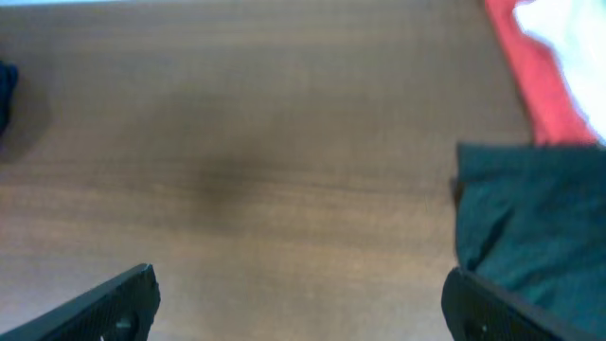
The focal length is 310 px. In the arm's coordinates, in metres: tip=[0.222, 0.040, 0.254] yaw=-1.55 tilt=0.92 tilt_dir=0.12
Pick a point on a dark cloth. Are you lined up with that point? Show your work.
Dark cloth: at (531, 211)
Where the gripper would land if lowered vertically: (330, 317)
Offset right in the image ≈ 0.225 m
Offset up in the image ≈ 0.104 m
Image right, in the arm's axes = (cos(yaw), sin(yaw)) = (cos(-1.55), sin(-1.55)) = (0.021, -1.000)
Image up, in the arm's axes = (-sin(yaw), cos(yaw)) = (1.000, 0.021)
Move = offset right × image right + offset up × image up = 0.225 × (0.021, -1.000) + 0.104 × (1.000, 0.021) = (0.109, -0.223) m
Target = tip + move = (0.222, 0.040) + (0.109, -0.223) = (0.331, -0.183) m
Length of the move = √(0.109² + (-0.223)²) = 0.248 m
Lined up (within 0.02 m)? 0.248 ≥ 0.02, so no
